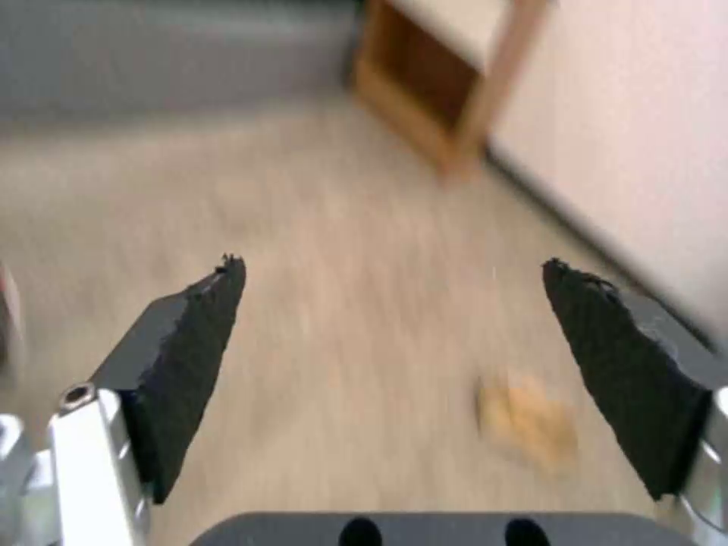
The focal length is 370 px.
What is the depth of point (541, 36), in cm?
112.8
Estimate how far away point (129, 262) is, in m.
0.52
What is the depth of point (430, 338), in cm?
65.5
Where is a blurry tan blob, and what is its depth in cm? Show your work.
Pixel: (529, 422)
Edges: (473, 390), (577, 442)
Apparent size = sqrt((577 - 473)^2 + (442 - 390)^2) = 116 px
Real size: about 20.7 cm
Depth = focal length * real size / apparent size = 370 * 20.7 / 116 = 66.0 cm
